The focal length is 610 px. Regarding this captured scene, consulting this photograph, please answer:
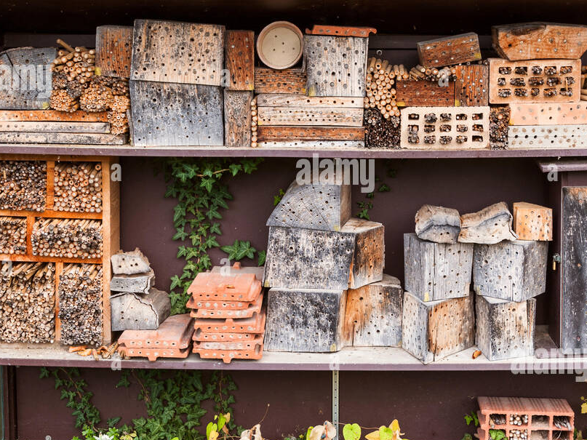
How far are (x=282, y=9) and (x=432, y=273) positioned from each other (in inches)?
64.6

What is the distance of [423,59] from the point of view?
3244 millimetres

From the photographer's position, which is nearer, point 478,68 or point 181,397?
point 478,68

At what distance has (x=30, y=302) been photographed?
11.2 ft

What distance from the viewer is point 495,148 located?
10.4ft

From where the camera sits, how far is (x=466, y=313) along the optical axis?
3344mm

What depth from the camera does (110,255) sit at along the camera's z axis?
3475 millimetres

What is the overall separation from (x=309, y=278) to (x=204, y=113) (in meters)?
1.06

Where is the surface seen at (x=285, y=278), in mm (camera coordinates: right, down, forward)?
(-40, 316, 3321)

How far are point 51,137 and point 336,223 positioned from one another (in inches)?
62.6

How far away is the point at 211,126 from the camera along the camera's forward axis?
3.31m

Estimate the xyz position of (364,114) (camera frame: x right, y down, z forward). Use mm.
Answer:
(385, -572, 3253)

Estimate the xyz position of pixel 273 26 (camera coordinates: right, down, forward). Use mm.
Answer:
(-107, -1049, 3276)

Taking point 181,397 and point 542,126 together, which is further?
point 181,397

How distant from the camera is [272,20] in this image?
3.45 metres

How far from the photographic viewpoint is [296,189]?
131 inches

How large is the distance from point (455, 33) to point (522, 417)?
2295 mm

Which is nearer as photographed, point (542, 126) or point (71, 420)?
point (542, 126)

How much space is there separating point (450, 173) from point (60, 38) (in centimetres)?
242

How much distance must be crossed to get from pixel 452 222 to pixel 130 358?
1892mm

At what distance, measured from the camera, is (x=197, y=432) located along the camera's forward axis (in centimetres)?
387
